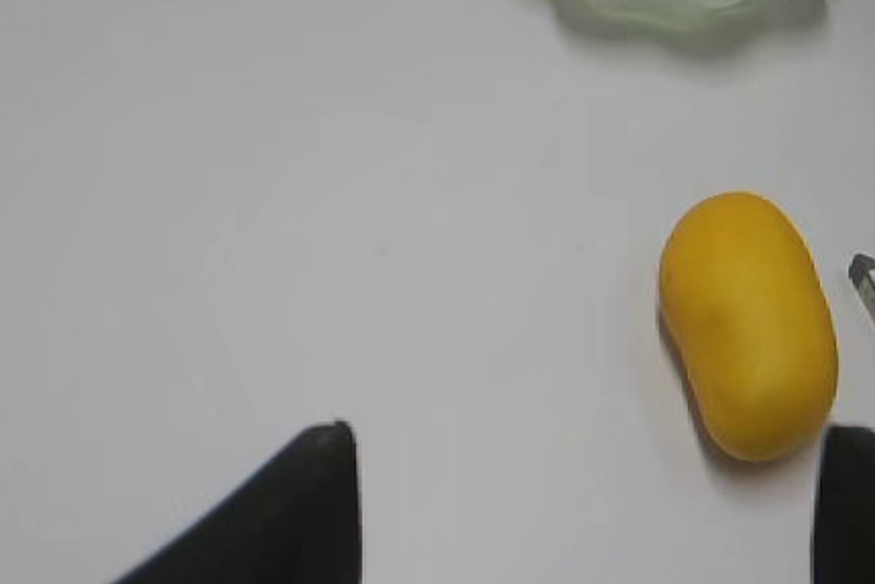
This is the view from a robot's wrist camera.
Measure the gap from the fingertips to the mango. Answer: The mango is 10.4 inches away.
